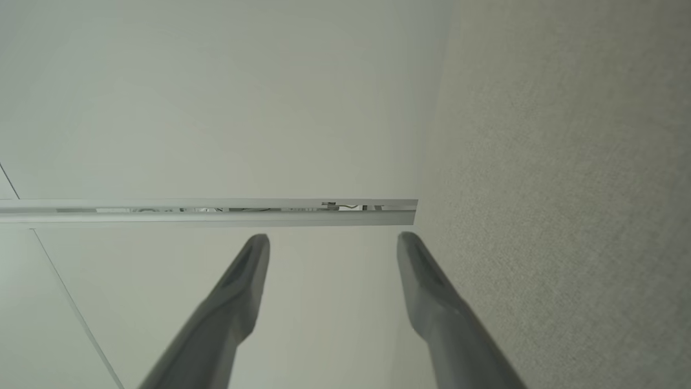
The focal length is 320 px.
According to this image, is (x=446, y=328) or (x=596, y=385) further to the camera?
(x=596, y=385)

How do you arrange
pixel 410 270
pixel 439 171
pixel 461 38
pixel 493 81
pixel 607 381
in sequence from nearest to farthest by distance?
pixel 410 270 < pixel 607 381 < pixel 493 81 < pixel 461 38 < pixel 439 171

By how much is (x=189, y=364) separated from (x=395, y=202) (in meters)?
0.751

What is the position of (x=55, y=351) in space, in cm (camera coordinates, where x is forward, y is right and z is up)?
(95.1, -96.6, -52.0)

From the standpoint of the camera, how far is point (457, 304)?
0.077 metres

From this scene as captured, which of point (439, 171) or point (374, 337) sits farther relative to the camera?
point (374, 337)

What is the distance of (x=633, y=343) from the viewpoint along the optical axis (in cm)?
13.2

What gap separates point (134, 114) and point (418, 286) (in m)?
0.758

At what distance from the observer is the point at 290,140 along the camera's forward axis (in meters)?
0.704

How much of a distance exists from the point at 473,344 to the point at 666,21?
0.491 ft

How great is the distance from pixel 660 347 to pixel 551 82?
13.9 cm

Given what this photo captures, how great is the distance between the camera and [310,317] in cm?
92.8

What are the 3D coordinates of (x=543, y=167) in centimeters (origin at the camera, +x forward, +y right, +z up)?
(19.0, 11.4, 1.6)

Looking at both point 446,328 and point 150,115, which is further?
point 150,115

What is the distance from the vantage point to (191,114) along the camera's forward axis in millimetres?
661

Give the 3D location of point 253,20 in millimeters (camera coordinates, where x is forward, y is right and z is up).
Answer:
(594, -171, 320)

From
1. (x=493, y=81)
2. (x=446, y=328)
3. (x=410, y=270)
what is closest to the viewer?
(x=446, y=328)

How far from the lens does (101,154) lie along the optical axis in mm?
687

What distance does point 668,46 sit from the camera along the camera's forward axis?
124 millimetres

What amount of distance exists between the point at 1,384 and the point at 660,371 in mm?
1602

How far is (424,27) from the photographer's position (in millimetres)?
626

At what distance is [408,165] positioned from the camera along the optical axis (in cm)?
75.4

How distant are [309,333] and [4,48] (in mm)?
984
